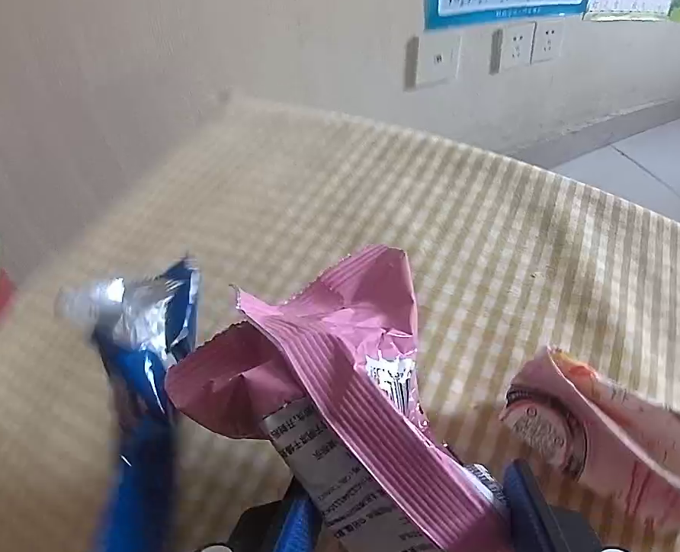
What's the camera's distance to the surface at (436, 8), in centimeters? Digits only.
59.5

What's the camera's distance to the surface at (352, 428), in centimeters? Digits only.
9.4

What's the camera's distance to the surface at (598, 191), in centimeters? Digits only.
23.6

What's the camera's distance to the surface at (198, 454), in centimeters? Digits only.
15.7

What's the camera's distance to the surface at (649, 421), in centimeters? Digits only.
11.5

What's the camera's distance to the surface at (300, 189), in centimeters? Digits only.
25.2

